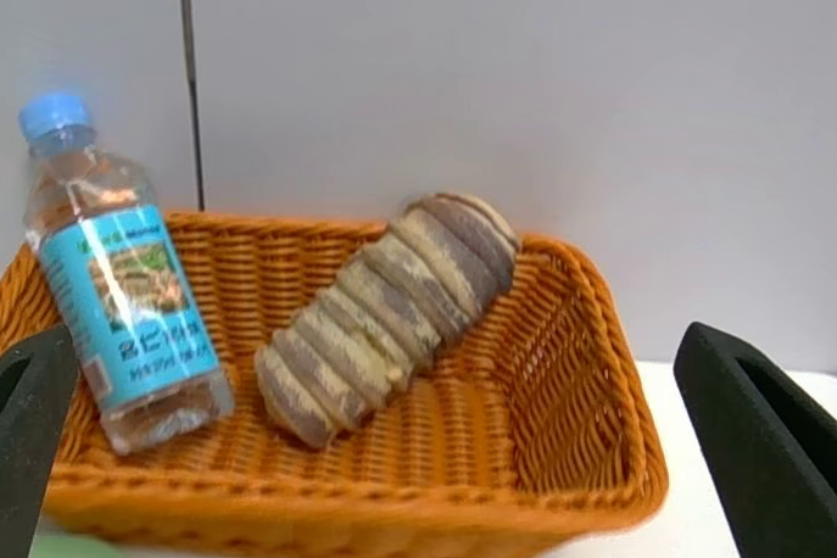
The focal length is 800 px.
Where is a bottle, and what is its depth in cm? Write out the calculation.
Pixel: (100, 243)
Endpoints: (42, 96), (177, 434)
Apparent size = sqrt((177 - 42)^2 + (434 - 96)^2) = 364 px
Actual size ≈ 17.3 cm
Distance from the camera = focal length * actual size / apparent size = 800 * 17.3 / 364 = 38.0 cm
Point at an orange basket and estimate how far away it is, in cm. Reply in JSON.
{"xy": [501, 462], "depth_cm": 40.1}
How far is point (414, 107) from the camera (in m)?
0.389
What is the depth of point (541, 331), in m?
0.416
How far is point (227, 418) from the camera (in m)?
0.424
